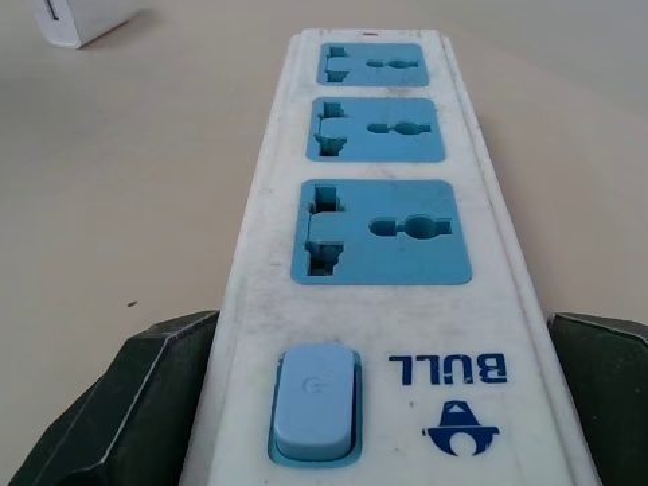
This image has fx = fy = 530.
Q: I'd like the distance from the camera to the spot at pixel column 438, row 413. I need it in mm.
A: Looks like 69 millimeters.
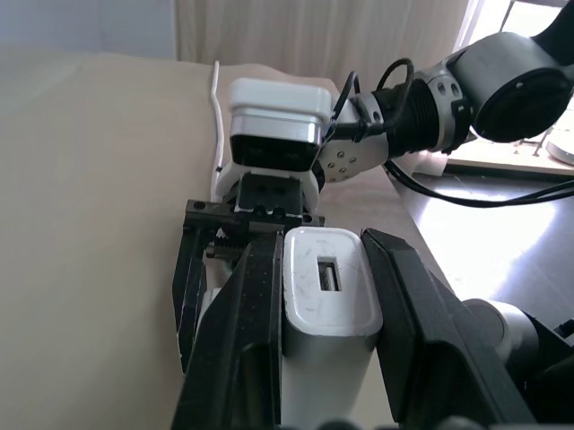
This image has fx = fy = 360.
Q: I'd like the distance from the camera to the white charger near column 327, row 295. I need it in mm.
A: Looks like 81 millimeters.
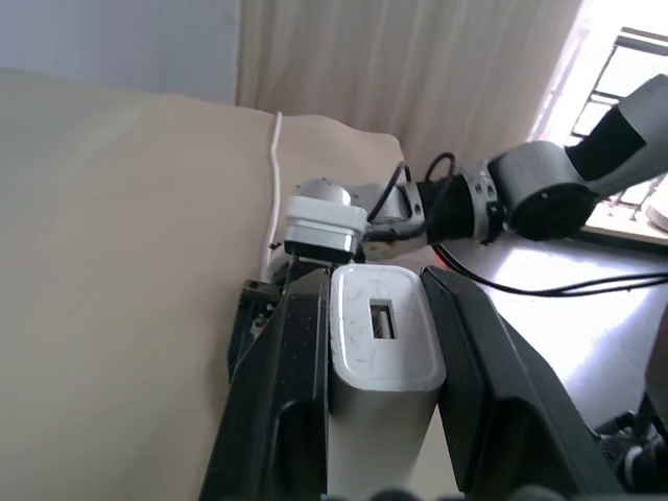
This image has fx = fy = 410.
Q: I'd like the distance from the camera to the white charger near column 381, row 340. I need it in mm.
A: Looks like 79 millimeters.
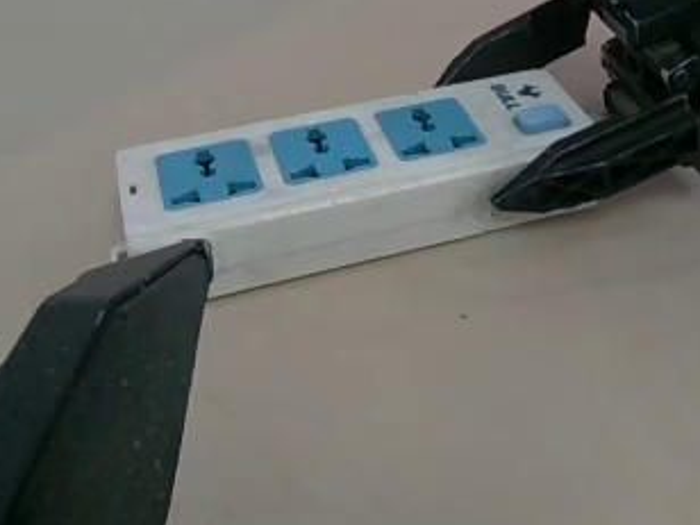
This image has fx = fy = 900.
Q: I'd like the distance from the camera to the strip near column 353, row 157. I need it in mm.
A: Looks like 331 millimeters.
